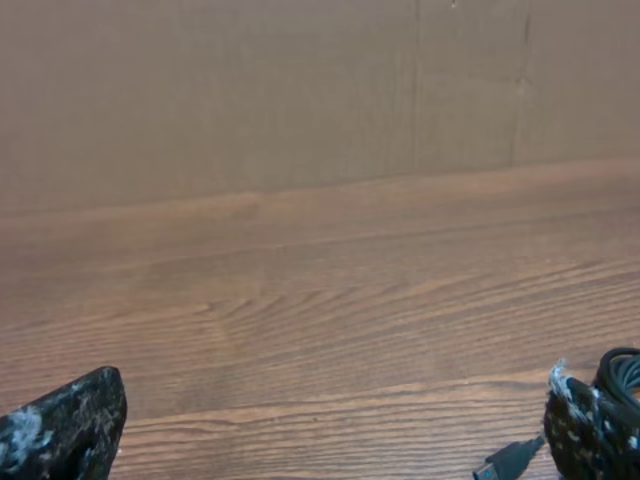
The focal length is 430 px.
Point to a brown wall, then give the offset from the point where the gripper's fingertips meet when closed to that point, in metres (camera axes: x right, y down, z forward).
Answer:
(312, 92), offset (-0.013, -0.225, 0.469)

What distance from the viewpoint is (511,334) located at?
33.3cm

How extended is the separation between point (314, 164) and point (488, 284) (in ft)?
1.014

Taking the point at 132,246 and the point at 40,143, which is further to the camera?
the point at 40,143

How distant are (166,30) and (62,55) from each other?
130 millimetres

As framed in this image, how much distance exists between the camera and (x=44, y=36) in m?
0.522

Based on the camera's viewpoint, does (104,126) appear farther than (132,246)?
Yes

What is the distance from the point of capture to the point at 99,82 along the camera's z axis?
548 mm

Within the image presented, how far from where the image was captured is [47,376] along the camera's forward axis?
34.5 centimetres

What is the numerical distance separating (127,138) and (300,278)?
32.8cm

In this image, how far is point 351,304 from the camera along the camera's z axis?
15.11 inches

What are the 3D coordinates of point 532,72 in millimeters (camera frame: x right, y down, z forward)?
(284, -224, 562)

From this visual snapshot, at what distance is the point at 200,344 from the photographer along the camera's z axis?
35.9 cm

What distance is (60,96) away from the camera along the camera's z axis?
21.81 inches

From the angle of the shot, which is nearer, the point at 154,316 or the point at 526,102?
the point at 154,316

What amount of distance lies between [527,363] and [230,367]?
22.1 cm

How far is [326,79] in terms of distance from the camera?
0.557 m

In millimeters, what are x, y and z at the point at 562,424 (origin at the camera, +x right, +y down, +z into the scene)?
(50, 38, 87)
